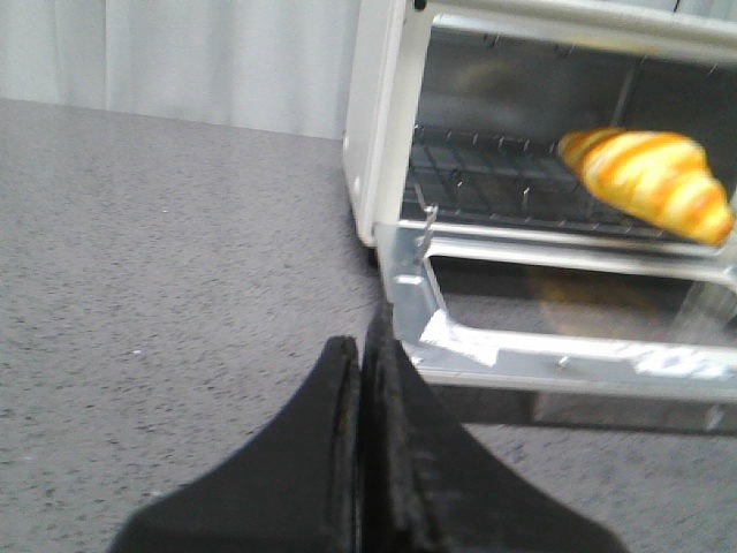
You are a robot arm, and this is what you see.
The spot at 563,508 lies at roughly 6.3 centimeters from the camera.
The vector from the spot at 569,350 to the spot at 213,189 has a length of 36.1 centimeters.
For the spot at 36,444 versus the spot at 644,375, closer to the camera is the spot at 36,444.
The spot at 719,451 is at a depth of 29.2 centimeters.
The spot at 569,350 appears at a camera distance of 29.7 centimeters.
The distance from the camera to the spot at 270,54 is 70.3 centimeters.
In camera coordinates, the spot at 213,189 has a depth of 53.2 centimeters.
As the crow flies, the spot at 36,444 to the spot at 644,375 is 28.1 centimeters.
